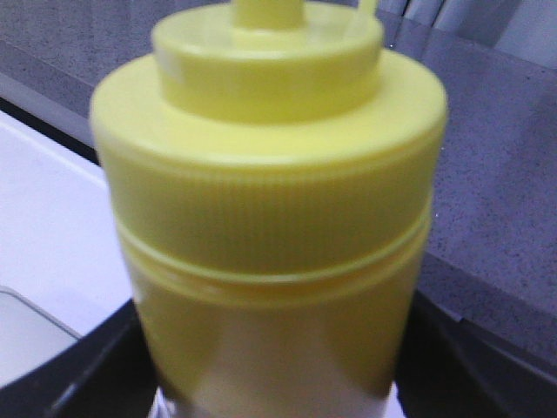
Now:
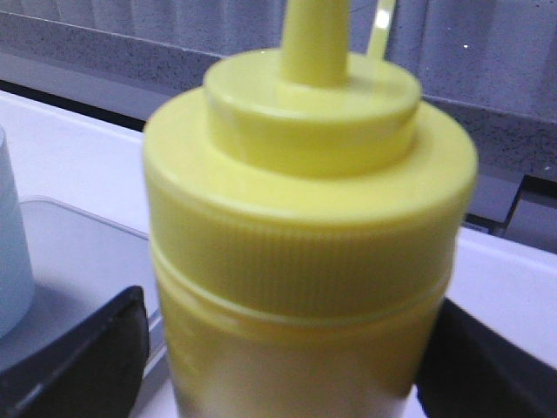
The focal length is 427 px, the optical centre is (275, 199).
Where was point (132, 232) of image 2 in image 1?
hidden
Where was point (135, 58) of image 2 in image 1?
hidden
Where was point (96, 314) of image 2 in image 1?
on the gripper
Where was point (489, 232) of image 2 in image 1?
hidden
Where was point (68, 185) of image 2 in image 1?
[34, 246]
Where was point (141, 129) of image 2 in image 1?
hidden
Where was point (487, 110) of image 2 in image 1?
[441, 259]
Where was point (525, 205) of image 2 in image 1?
hidden
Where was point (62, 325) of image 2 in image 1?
out of view
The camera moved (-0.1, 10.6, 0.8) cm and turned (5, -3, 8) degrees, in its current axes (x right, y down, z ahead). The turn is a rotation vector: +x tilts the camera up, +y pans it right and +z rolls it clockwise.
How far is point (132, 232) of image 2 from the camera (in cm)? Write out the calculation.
Match in image 1: hidden, so can't triangulate
Depth by eye ≈ 25.0 cm
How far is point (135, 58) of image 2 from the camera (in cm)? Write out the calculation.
Match in image 1: hidden, so can't triangulate
Depth by eye ≈ 39.1 cm
